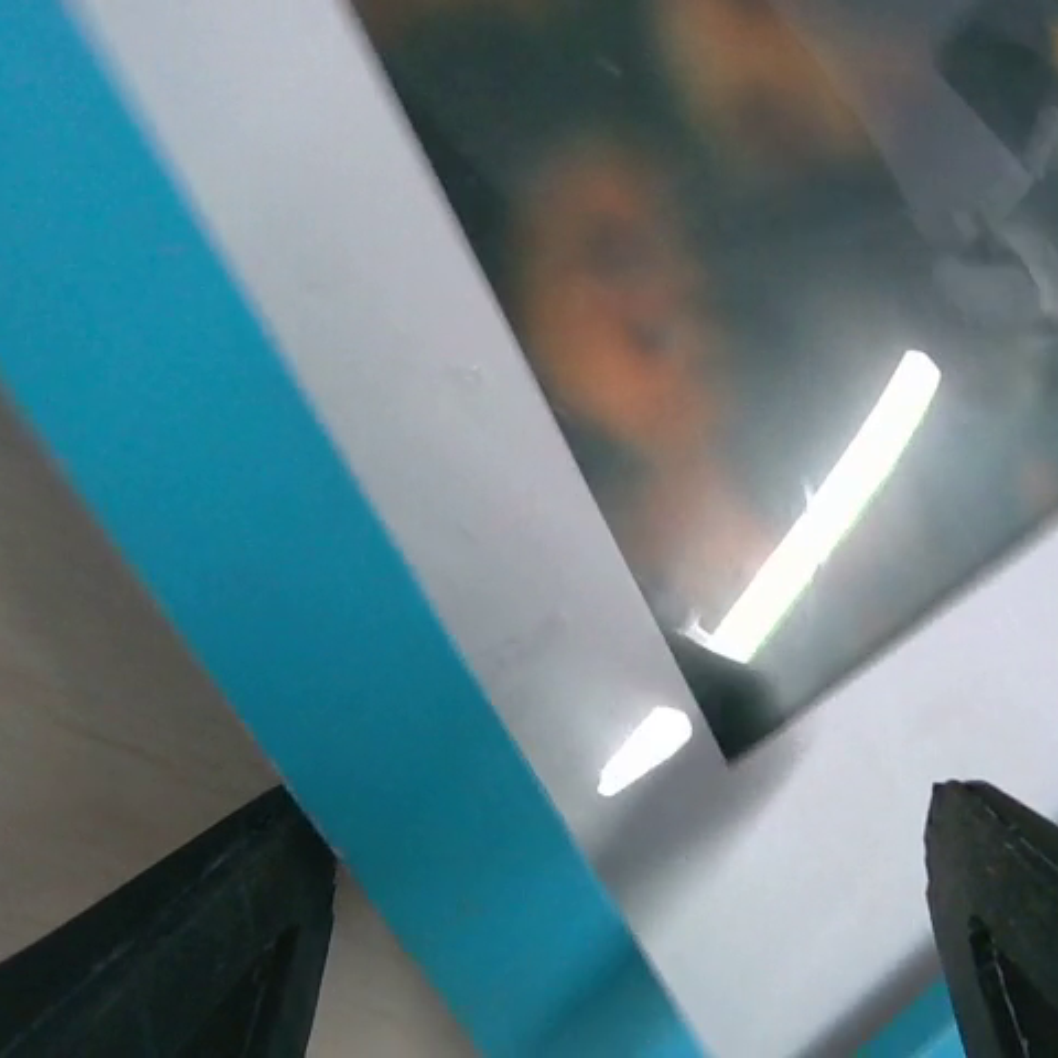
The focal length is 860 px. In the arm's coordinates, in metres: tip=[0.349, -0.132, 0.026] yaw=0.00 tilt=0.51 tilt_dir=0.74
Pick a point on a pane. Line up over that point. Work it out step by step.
Pane: at (862, 274)
Where the gripper would land: (588, 791)
Error right in the picture: about 0.039 m
Error up in the picture: about 0.064 m
Picture right, in the arm's axes = (cos(yaw), sin(yaw)) = (cos(0.00), sin(0.00)) = (1.000, 0.000)
Picture up, in the arm's axes = (-sin(yaw), cos(yaw)) = (0.000, 1.000)
Move = error right * picture right + error up * picture up = 0.039 * (1.000, 0.000) + 0.064 * (0.000, 1.000) = (0.039, 0.064) m
New position = tip + move = (0.349, -0.132) + (0.039, 0.064) = (0.388, -0.068) m
Length of the move = sqrt(0.039^2 + 0.064^2) = 0.075 m
Lined up before moving (within 0.02 m)? 0.075 >= 0.02, so no
